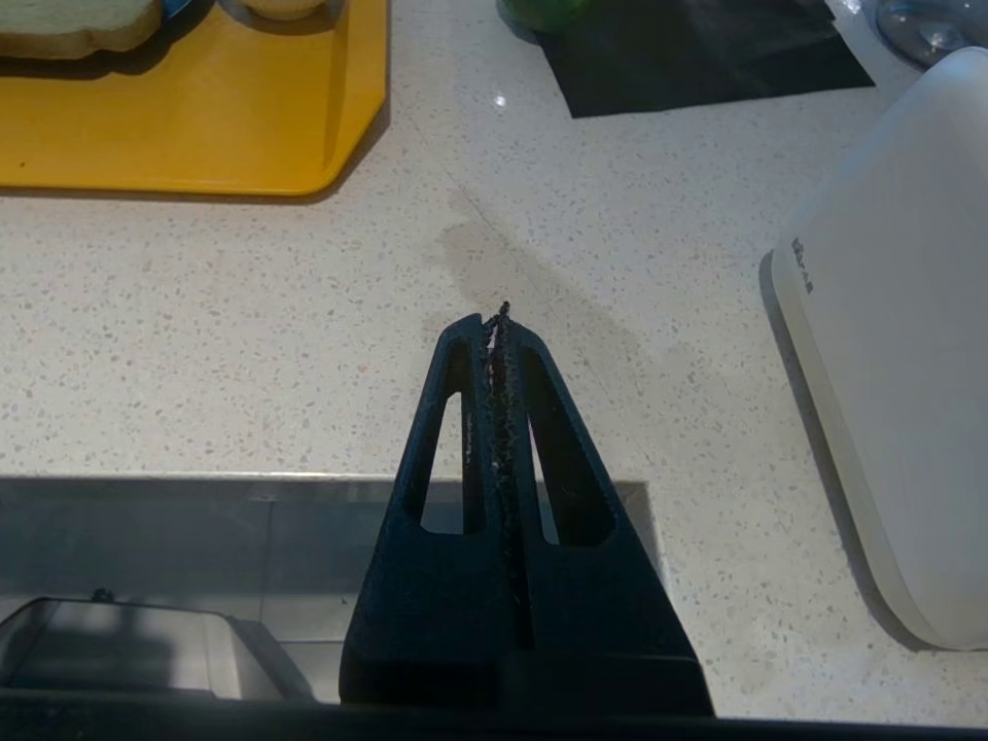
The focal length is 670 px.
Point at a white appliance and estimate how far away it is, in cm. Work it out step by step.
Location: (926, 255)
Endpoints: (925, 74), (925, 640)
Apparent span = 640 − 74 = 566 px
Physical span ≈ 24.4 cm
Distance from the camera = focal length × physical span ÷ apparent span = 670 × 24.4 ÷ 566 = 28.9 cm
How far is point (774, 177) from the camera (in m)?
0.449
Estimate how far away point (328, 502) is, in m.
0.345
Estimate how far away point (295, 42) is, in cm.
47.2
